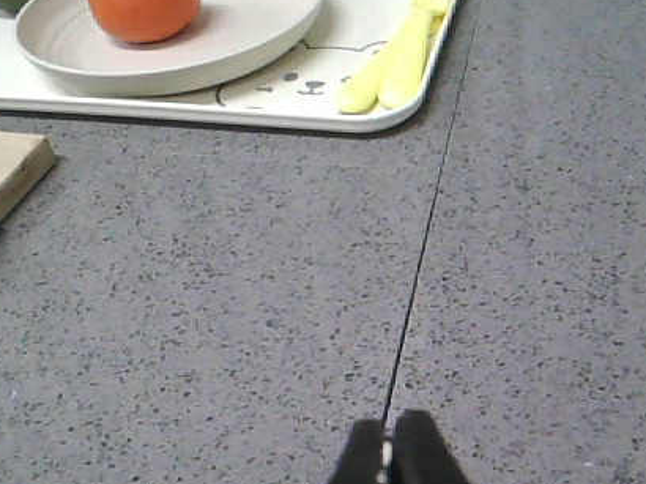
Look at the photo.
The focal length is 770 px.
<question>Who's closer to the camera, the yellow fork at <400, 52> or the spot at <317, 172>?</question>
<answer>the spot at <317, 172></answer>
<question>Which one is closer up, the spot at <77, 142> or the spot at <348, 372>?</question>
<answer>the spot at <348, 372></answer>
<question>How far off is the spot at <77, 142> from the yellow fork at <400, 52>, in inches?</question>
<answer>7.7 inches</answer>
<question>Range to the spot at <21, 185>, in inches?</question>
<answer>16.4 inches</answer>
